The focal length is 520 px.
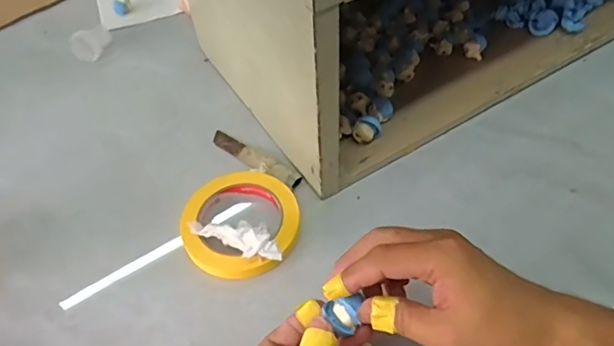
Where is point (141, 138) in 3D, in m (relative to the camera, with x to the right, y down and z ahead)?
(-0.183, -0.039, 0.576)

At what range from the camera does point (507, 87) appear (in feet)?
1.869

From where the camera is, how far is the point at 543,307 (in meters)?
0.323

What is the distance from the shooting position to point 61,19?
0.719m

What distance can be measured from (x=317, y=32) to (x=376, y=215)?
7.94 inches

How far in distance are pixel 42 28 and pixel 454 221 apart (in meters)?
0.601

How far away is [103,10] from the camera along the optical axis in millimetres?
718

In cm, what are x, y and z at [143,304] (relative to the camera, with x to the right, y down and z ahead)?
(-14.2, 11.5, 45.2)

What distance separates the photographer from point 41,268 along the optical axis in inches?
18.74

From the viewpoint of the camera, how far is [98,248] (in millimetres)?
496

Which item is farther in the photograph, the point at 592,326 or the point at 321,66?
the point at 321,66

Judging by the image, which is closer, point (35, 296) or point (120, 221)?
point (35, 296)

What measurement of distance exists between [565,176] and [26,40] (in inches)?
26.86

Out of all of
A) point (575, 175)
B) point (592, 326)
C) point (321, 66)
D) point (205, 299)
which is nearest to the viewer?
point (592, 326)

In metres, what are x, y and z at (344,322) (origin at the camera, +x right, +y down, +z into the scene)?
(0.026, 0.105, 0.363)

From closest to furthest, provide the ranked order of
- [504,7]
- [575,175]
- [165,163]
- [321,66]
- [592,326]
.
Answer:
[592,326] < [321,66] < [575,175] < [165,163] < [504,7]

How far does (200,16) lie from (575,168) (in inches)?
16.94

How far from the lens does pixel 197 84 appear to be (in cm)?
61.9

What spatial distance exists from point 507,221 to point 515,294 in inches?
6.75

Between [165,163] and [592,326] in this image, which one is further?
[165,163]

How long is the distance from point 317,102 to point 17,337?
1.039 feet

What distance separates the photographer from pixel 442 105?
56.6cm

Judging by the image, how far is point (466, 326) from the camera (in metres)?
0.318
